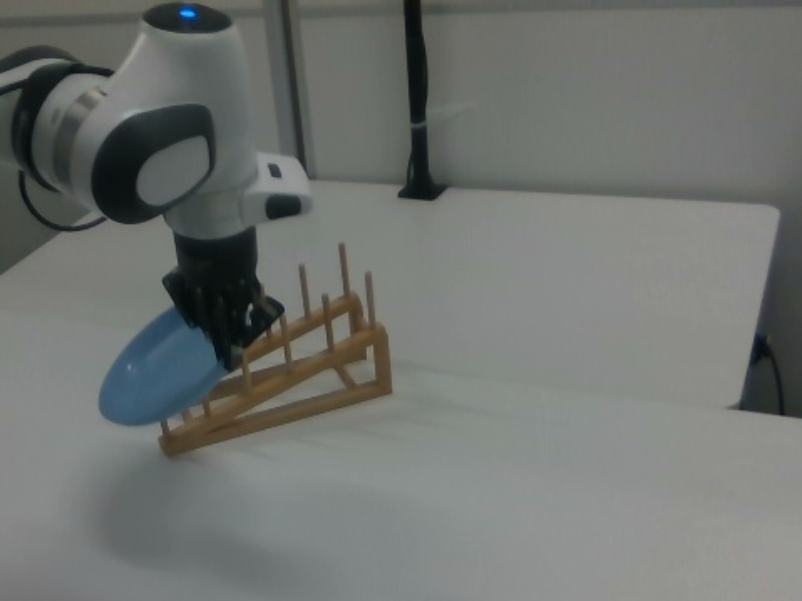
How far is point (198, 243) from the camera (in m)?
0.883
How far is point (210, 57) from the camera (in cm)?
75.9
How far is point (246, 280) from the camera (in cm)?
92.0
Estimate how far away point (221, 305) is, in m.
0.942
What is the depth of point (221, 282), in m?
0.907
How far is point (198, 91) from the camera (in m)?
0.766
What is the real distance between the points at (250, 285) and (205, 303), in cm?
5.5
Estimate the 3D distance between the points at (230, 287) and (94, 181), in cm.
21.7
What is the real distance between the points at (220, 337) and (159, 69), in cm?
31.1
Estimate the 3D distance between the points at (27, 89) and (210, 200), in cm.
16.6
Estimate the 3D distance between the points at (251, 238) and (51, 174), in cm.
19.8
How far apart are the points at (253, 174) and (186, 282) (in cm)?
15.0
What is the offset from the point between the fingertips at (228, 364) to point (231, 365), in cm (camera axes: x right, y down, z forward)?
0.4, 0.2, -1.2
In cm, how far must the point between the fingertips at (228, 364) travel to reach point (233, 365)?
1.5
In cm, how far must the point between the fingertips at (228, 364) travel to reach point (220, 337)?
3.7
